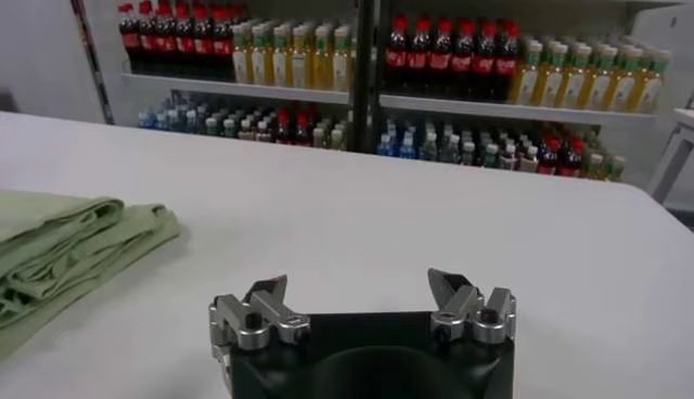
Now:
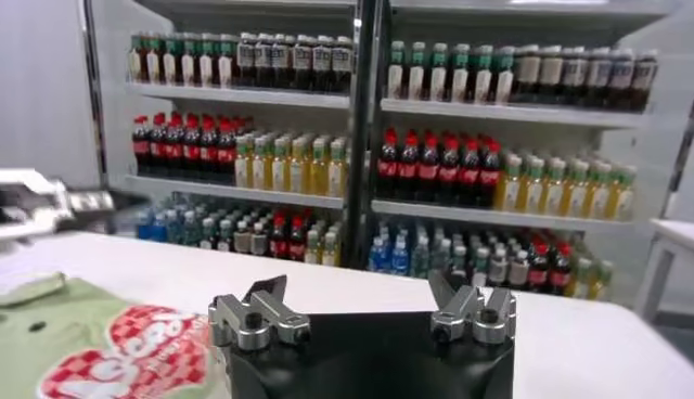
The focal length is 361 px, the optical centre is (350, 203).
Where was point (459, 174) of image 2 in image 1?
[473, 63]
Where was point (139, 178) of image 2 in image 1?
[134, 76]
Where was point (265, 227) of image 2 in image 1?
[269, 125]
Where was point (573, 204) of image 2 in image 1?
[593, 95]
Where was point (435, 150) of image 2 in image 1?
[448, 36]
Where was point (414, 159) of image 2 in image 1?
[425, 48]
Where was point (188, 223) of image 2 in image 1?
[191, 124]
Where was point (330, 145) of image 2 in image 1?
[334, 33]
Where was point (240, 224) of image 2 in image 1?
[243, 124]
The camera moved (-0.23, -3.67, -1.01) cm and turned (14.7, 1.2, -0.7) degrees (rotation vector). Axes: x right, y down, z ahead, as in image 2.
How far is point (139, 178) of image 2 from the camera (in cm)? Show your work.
In image 1: (134, 76)
Lens distortion: small
Without the rotation = (134, 76) rotated by (-14.7, -1.2, 0.7) degrees = (137, 170)
Parallax in y = 170 − 178 = -8 px, too small to triangulate
Depth ≈ 142.5 cm
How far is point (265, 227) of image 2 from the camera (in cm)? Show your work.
In image 1: (269, 125)
Lens distortion: small
Without the rotation = (269, 125) rotated by (-14.7, -1.2, 0.7) degrees = (263, 218)
Parallax in y = 218 − 227 = -9 px, too small to triangulate
Depth ≈ 144.2 cm
